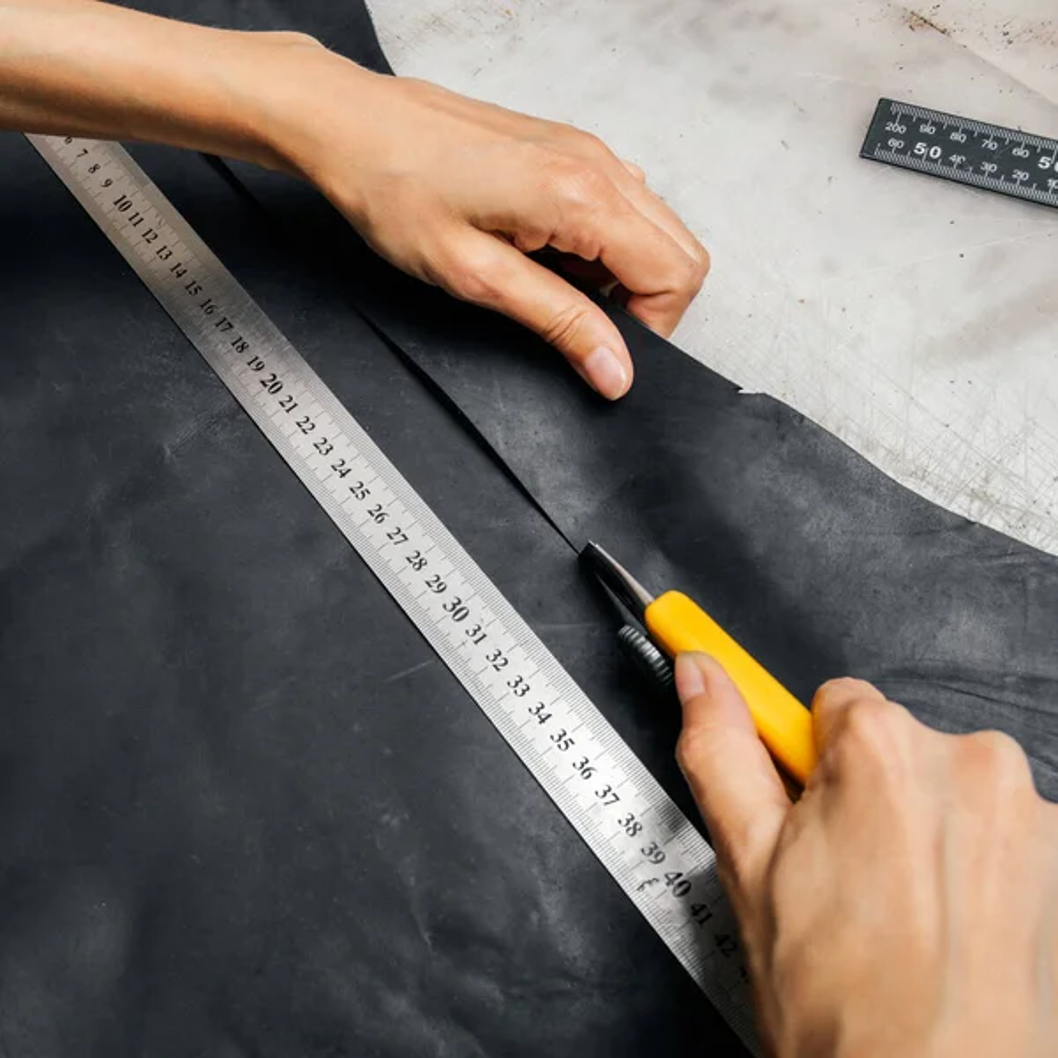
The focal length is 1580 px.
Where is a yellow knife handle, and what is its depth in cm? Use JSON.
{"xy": [746, 678], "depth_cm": 46.6}
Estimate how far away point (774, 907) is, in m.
0.42
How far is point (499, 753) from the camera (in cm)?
50.1
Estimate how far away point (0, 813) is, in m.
0.50
